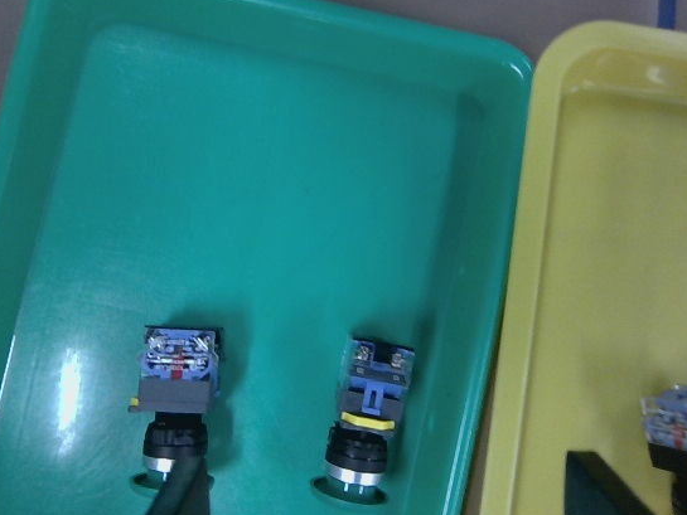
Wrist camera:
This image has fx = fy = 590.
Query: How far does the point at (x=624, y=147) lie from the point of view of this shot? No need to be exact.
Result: ~312 mm
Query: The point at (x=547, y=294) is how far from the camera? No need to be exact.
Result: ~307 mm
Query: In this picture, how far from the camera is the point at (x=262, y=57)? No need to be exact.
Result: ~305 mm
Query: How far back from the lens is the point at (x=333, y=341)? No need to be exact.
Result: ~301 mm
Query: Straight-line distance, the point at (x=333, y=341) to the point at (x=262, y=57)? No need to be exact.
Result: ~153 mm
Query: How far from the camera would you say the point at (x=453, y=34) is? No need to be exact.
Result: ~285 mm
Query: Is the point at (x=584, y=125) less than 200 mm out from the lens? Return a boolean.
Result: false
